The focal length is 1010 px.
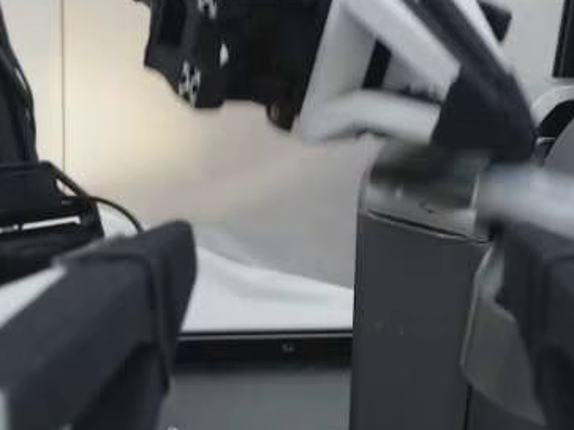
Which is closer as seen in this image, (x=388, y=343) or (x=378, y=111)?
(x=378, y=111)

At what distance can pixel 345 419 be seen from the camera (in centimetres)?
74.4

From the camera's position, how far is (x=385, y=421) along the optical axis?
17.01 inches

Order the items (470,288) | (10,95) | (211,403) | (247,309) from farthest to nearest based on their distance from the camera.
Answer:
(247,309), (211,403), (10,95), (470,288)

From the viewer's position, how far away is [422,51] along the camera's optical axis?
303 millimetres

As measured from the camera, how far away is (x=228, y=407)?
749 mm

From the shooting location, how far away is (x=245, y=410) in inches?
29.46

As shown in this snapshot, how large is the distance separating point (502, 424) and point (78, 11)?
72.6cm

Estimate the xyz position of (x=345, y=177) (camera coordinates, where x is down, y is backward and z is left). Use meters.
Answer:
(-0.036, -0.983, -0.057)

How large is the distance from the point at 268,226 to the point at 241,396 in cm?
27.3

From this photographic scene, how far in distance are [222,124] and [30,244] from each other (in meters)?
0.392

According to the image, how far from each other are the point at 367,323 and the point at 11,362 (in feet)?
1.158

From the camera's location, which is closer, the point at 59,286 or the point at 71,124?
the point at 59,286

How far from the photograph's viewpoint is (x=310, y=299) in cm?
94.5

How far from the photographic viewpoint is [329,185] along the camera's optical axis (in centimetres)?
98.7

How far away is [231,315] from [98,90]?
267 millimetres

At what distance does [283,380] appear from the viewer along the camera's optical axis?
2.607 feet

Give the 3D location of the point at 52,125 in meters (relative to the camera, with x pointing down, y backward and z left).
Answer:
(-0.088, -1.017, 0.231)

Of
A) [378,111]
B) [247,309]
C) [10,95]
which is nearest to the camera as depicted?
[378,111]

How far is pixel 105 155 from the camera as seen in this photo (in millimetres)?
1023

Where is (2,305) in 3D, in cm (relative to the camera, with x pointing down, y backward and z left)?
(0.8, -8.9, 2.5)

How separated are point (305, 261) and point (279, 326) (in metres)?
0.140

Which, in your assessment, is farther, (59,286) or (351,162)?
(351,162)
